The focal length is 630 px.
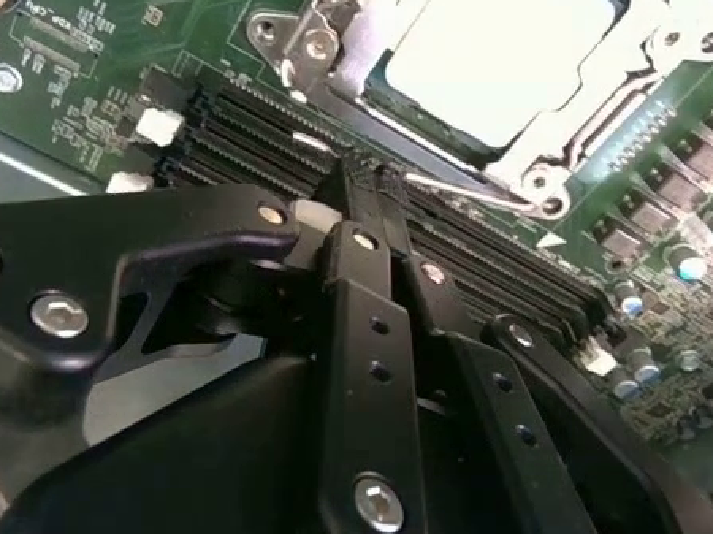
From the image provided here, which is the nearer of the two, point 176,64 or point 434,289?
point 434,289

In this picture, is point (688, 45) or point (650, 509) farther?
point (688, 45)

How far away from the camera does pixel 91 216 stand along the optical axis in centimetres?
8.5

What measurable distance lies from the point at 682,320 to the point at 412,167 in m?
0.108

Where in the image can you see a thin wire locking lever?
[458,189]

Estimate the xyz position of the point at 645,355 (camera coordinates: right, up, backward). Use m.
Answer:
(0.096, -0.029, -0.217)

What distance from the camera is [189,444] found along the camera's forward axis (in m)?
0.067

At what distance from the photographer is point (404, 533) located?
0.063 meters

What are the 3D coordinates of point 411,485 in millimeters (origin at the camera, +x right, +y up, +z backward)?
(6, -23, -68)

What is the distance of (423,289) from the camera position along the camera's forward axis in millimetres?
118

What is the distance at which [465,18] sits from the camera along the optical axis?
14.3cm

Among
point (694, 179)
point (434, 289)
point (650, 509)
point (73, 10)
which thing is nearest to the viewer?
point (650, 509)

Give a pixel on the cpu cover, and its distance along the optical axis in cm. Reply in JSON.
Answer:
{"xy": [327, 5], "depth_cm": 14.2}

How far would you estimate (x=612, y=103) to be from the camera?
160mm

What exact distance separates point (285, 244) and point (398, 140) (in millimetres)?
71

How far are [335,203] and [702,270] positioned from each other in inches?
4.58

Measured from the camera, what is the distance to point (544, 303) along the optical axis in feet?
0.666

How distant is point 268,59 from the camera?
154mm

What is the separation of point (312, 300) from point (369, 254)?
0.66 inches
